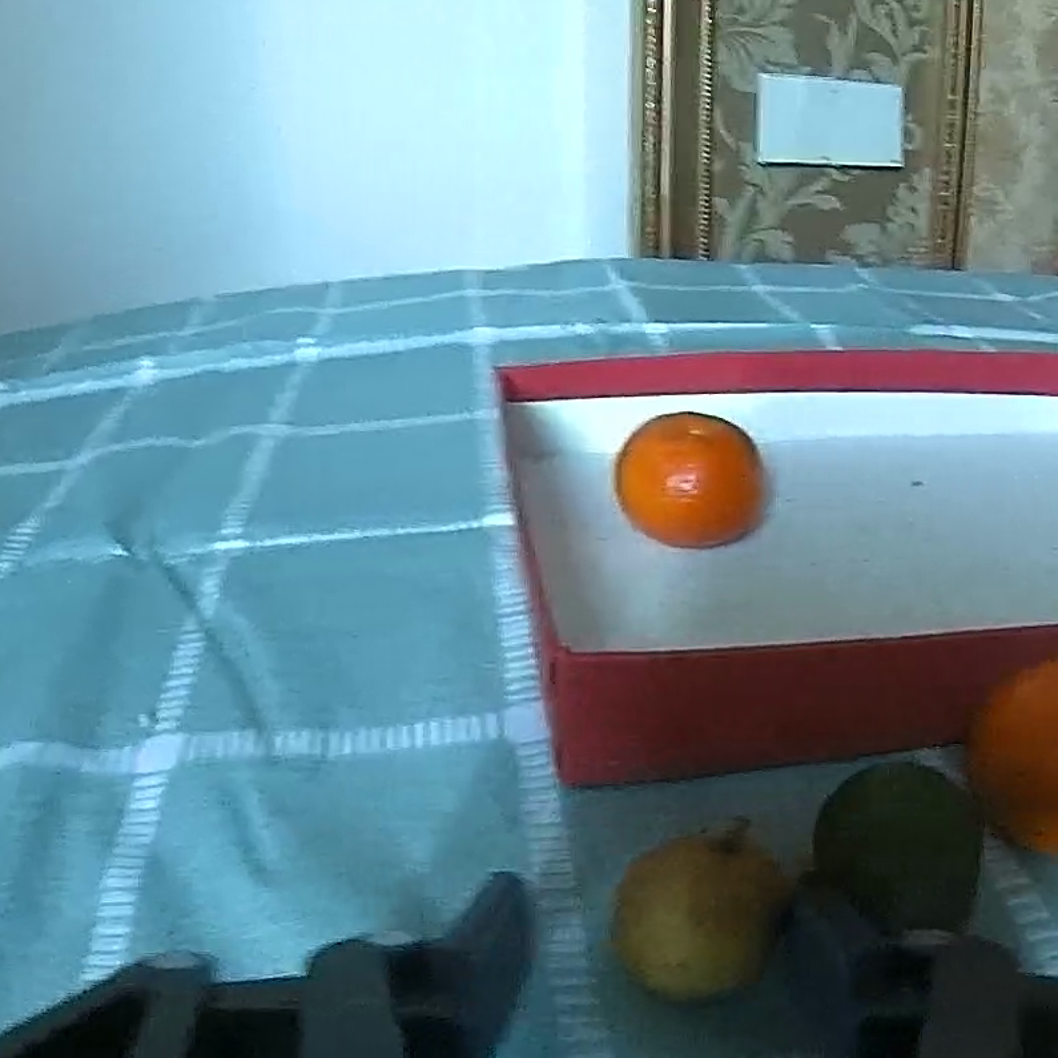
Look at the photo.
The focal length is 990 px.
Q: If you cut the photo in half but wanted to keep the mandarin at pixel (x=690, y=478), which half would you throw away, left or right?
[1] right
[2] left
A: 2
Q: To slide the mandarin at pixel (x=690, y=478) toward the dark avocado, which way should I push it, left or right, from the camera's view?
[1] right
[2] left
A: 1
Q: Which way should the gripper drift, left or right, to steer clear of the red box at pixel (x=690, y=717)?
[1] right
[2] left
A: 2
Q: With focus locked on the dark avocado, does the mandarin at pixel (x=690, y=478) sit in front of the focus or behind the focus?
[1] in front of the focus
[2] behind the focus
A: 2
